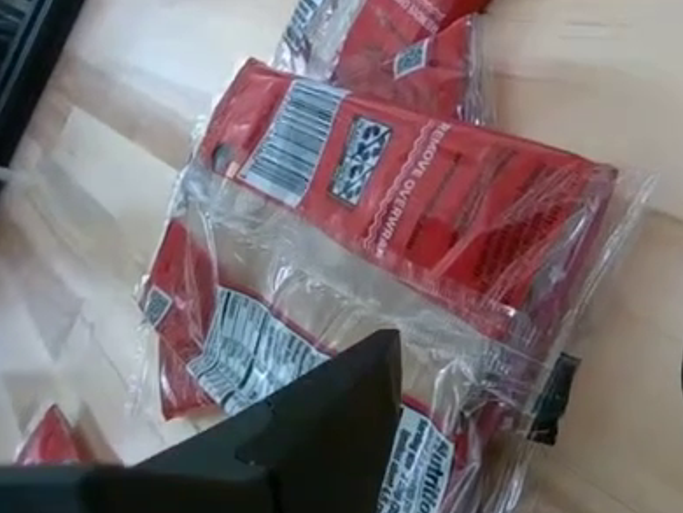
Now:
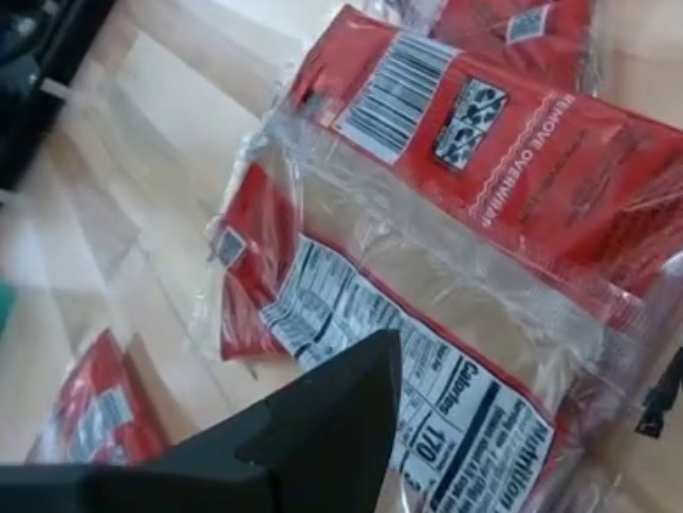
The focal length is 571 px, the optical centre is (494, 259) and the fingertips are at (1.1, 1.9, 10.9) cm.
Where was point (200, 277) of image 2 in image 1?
[138, 339]
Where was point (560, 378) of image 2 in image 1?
[454, 395]
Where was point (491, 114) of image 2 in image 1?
[377, 149]
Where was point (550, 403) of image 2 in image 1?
[448, 419]
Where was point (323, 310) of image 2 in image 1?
[245, 356]
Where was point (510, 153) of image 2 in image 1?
[395, 184]
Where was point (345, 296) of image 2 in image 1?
[264, 340]
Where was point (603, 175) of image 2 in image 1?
[476, 196]
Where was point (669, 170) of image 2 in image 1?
[534, 185]
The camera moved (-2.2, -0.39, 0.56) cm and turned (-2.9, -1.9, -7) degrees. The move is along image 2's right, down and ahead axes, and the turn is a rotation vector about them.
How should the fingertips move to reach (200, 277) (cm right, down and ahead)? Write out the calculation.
In image 1: (138, 339)
Lens distortion: too large to triangulate
Depth ≈ 27.6 cm
Right of the camera = (x - centre x) · depth / focal length = (200 - 494) · 27.6 / 571 = -14.2 cm
Down from the camera = (y - centre y) · depth / focal length = (277 - 259) · 27.6 / 571 = 0.9 cm
Offset = (right, down, depth) - fingertips = (-14.2, 0.9, 27.6) - (1.1, 1.9, 10.9) = (-15.3, -1.0, 16.7) cm
Would the fingertips close on that exact spot? no
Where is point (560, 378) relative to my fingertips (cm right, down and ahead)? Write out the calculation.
In image 1: (454, 395)
Lens distortion: small
With the camera's turn undone = (454, 395) rotated by (2.9, 1.9, 7) degrees = (459, 360)
Shift in x = 459 - 560 = -101 px
Pixels from centre = 459 - 494 = -35 px
Depth = (focal length · move right - pixels from centre · move ahead) / shift = (571 · (-2.2) - (-35) · 0.56) / (-101) = (-1256.2 - (-19.6)) / (-101) = -1236.6 / (-101) = 12.2 cm
Right of the camera = (x - centre x) · depth / focal length = (560 - 494) · 12.2 / 571 = 1.4 cm
Down from the camera = (y - centre y) · depth / focal length = (378 - 259) · 12.2 / 571 = 2.5 cm
Offset = (right, down, depth) - fingertips = (1.4, 2.5, 12.2) - (1.1, 1.9, 10.9) = (0.3, 0.6, 1.3) cm
Would the fingertips close on that exact spot? maybe
